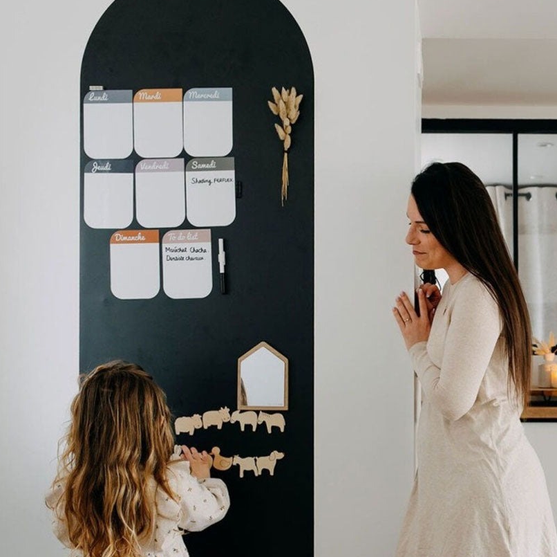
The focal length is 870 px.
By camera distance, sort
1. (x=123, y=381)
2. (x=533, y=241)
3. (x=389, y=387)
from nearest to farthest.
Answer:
(x=123, y=381) < (x=389, y=387) < (x=533, y=241)

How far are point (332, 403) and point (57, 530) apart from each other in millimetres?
769

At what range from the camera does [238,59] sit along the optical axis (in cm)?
232

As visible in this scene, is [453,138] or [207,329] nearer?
[207,329]

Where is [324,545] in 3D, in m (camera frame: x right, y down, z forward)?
(0.12, 0.70, 2.29)

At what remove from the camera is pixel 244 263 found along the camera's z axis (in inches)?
91.1

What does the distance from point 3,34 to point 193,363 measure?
103 cm

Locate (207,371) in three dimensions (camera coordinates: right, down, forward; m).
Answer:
(-0.19, 0.25, 2.32)

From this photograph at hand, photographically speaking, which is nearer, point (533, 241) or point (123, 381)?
point (123, 381)

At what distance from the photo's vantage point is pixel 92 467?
1.84 m

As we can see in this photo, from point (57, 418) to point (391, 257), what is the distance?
0.99 m

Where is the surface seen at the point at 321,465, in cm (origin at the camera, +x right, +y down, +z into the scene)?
(11, 49, 229)

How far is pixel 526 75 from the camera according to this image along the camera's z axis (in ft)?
11.9

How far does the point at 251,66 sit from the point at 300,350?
77 centimetres

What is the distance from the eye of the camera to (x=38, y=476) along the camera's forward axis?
92.5 inches

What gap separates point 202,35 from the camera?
2.33 meters

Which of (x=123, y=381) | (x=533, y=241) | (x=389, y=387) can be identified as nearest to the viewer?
(x=123, y=381)

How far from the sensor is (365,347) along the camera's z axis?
7.49 feet

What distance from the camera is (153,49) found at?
2.34m

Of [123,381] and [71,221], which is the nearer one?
[123,381]

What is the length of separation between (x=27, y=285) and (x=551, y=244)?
8.46 ft

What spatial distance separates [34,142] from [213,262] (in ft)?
1.92

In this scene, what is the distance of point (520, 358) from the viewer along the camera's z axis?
1866mm
